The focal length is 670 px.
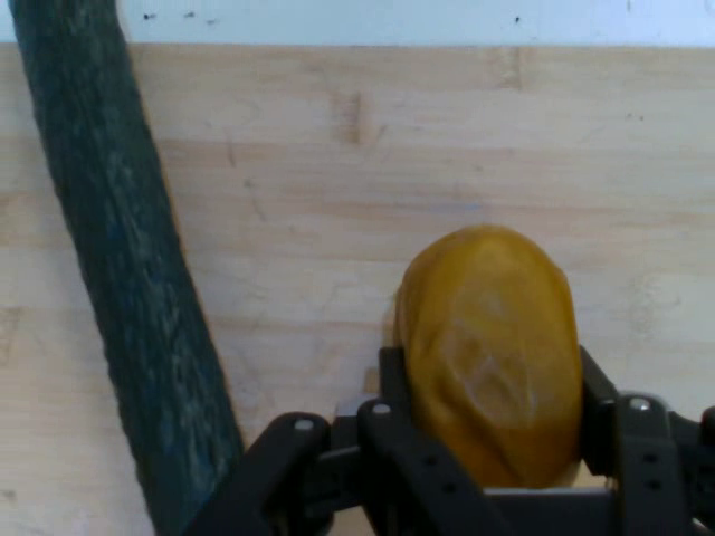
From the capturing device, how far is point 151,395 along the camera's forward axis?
230 mm

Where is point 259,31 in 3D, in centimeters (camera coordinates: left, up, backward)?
(4.4, 10.6, -30.5)

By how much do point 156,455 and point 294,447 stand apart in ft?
0.39

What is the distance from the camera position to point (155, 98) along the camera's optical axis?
300mm

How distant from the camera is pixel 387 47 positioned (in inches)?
11.70

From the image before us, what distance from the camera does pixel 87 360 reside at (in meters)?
0.27

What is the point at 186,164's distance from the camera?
29.0 centimetres

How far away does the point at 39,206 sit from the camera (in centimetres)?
29.0

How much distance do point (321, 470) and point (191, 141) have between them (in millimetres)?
198

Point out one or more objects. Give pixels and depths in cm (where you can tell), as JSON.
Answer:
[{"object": "potato", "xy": [489, 352]}, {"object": "board", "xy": [370, 201], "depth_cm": 27.8}]

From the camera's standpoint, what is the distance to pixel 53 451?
10.23 inches

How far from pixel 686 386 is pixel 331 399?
0.13m

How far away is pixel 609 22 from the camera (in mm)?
289

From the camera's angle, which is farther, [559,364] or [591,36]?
[591,36]

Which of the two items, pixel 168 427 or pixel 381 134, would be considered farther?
pixel 381 134

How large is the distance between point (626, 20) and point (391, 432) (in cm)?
23.9

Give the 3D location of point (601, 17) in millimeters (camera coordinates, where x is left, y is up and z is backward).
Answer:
(-103, 106, -290)

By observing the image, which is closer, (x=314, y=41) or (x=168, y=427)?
(x=168, y=427)
